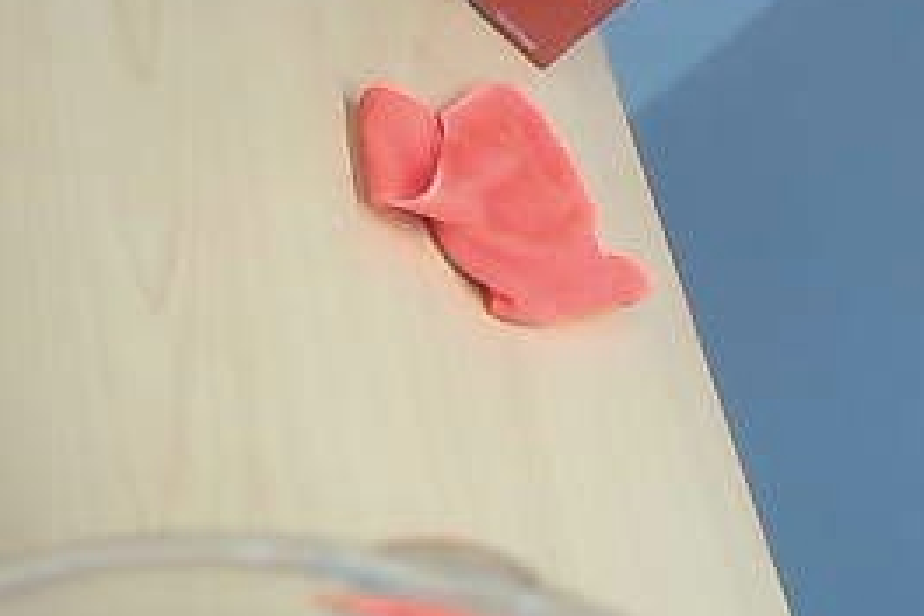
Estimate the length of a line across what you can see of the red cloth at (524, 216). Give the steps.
Physical size ≈ 16.4 cm
Opposite edges: (376, 85), (622, 303)
Size in the image = √((622 - 376)² + (303 - 85)²) = 329 px
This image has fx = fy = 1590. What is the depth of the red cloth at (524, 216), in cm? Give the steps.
Depth = focal length · physical size / size in the image = 1590 · 16.4 / 329 = 79.3 cm
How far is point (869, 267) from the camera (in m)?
2.17
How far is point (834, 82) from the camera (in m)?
2.38
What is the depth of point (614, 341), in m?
0.79
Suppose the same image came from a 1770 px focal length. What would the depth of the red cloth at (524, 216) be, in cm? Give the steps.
Depth = focal length · physical size / size in the image = 1770 · 16.4 / 329 = 88.2 cm
